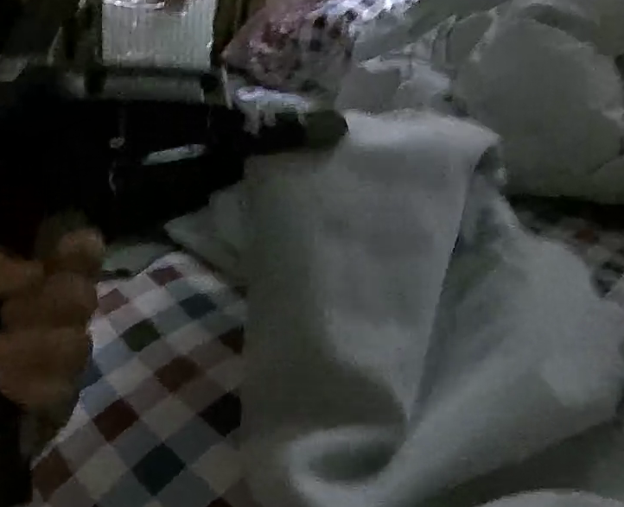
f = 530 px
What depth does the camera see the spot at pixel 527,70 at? Approx. 0.520 m
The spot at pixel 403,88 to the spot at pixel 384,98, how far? Approx. 0.034 m
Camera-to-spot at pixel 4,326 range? Approx. 0.167 m
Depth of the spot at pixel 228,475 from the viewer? Approx. 0.246 m
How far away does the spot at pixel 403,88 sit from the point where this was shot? Approx. 0.675 m
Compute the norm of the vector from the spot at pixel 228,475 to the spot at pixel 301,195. Approx. 0.137 m
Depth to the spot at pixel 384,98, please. Approx. 0.700 m
